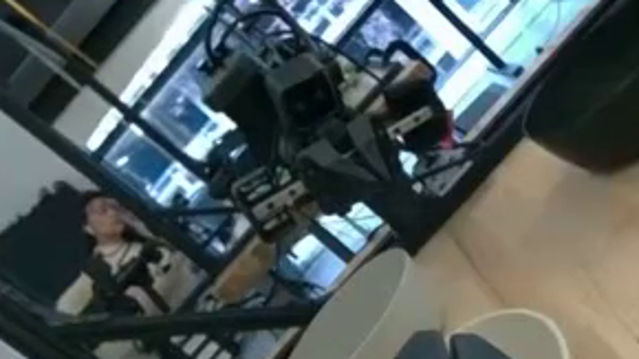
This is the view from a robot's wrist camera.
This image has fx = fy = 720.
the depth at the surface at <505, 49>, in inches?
Approx. 181.3 inches.

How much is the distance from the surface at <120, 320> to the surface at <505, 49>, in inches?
Approx. 165.2 inches.

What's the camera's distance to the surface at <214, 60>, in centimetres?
Approx. 63.2 centimetres.

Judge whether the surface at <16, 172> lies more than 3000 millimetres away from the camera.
Yes.

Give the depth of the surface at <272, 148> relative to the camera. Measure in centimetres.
Approx. 60.1 centimetres.

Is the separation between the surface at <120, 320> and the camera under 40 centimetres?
No.

